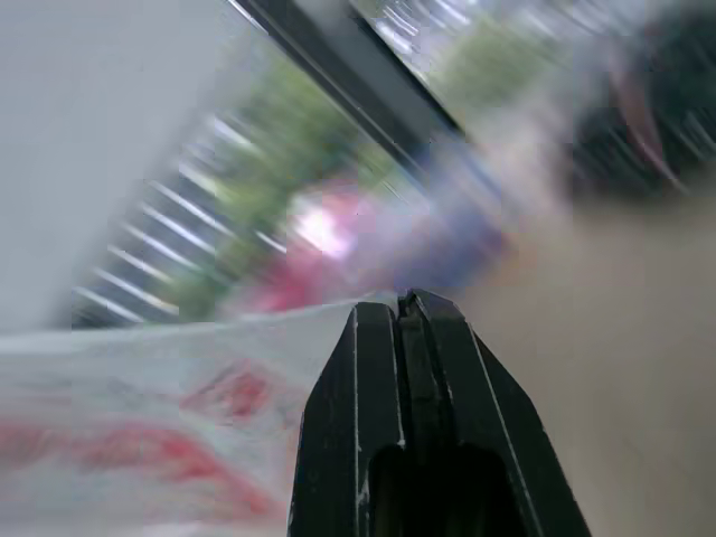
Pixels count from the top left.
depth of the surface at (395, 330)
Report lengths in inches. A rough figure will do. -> 3 inches
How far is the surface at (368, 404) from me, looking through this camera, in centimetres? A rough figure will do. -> 6 centimetres
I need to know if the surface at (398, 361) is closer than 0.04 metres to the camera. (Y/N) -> N
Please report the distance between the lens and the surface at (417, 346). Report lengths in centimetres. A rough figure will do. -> 7 centimetres
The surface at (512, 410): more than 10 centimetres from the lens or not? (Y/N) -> N
